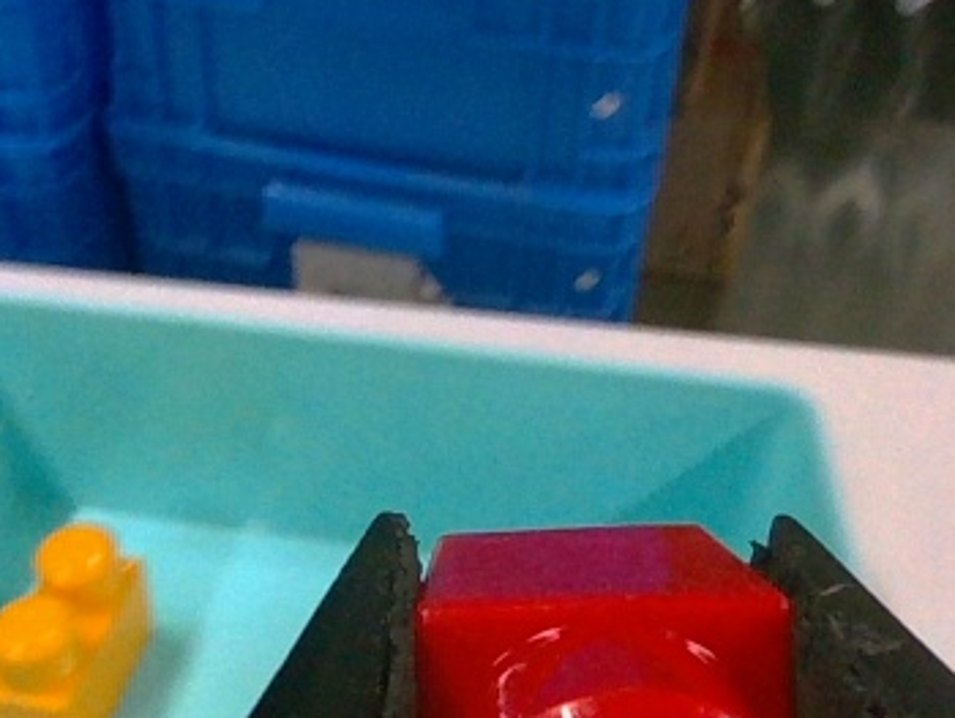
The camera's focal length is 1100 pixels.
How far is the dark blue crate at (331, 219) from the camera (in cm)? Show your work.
Physical size ~ 30.4 cm
Edges: (130, 198), (643, 254)
Apparent size = sqrt((643 - 130)**2 + (254 - 198)**2) = 516 px
Depth = focal length * physical size / apparent size = 1100 * 30.4 / 516 = 64.8 cm
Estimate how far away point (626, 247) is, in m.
0.608
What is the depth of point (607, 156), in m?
0.578
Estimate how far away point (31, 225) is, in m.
0.631
